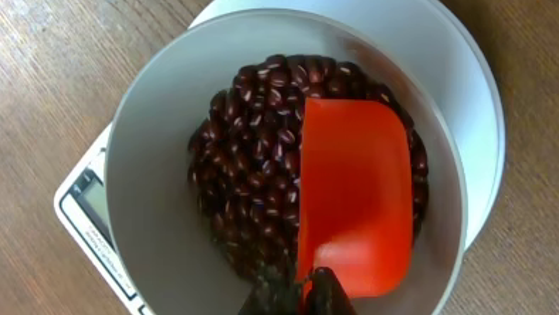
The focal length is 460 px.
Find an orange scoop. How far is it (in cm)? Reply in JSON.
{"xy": [355, 241], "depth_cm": 11.6}
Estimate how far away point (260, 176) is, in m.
0.183
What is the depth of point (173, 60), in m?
0.157
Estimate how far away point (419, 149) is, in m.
0.159
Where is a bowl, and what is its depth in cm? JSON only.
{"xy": [190, 287], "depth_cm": 17.6}
